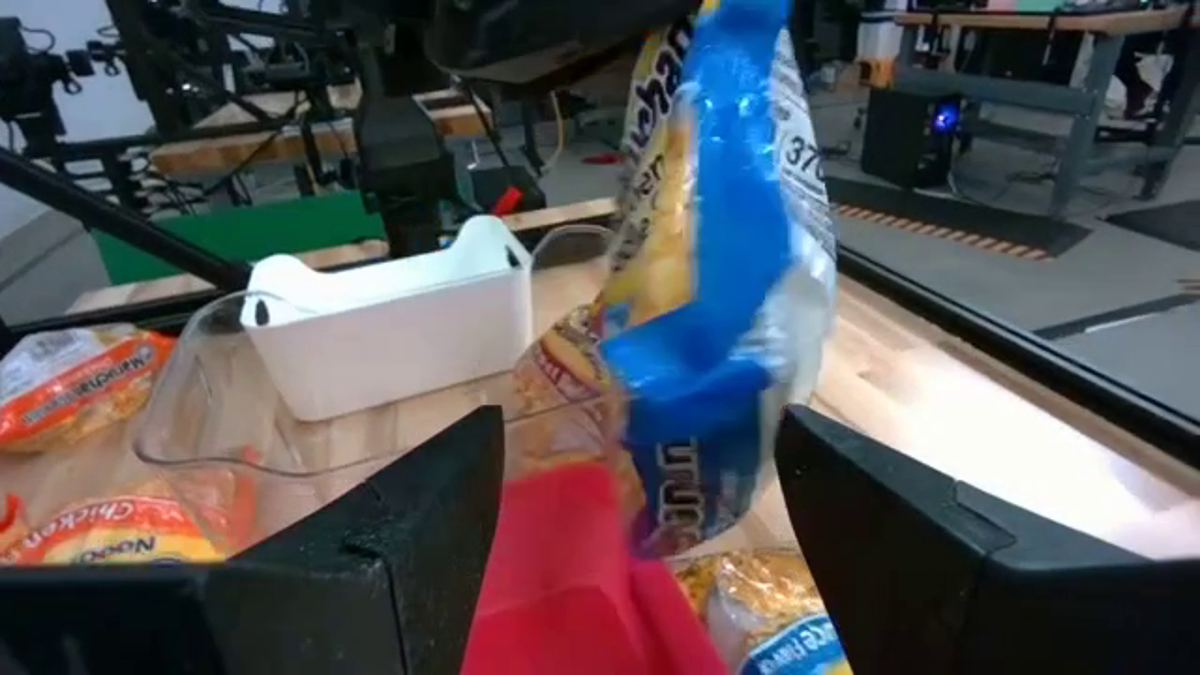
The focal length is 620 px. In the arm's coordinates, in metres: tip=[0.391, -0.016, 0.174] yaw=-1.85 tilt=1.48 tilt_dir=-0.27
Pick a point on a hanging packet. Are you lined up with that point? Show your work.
Hanging packet: pixel (722, 244)
Going straight down, the gripper lands at: (654, 441)
Error right in the picture ≈ 0.016 m
Error up in the picture ≈ 0.015 m
Picture right, in the arm's axes = (cos(yaw), sin(yaw)) = (cos(-1.85), sin(-1.85)) = (-0.276, -0.961)
Picture up, in the arm's axes = (-sin(yaw), cos(yaw)) = (0.961, -0.276)
Move = error right × picture right + error up × picture up = 0.016 × (-0.276, -0.961) + 0.015 × (0.961, -0.276) = (0.010, -0.020) m
New position = tip + move = (0.391, -0.016) + (0.010, -0.020) = (0.401, -0.036) m
Distance to move = √(0.010² + (-0.020)²) = 0.022 m
Lined up (within 0.02 m)? 0.022 ≥ 0.02, so no
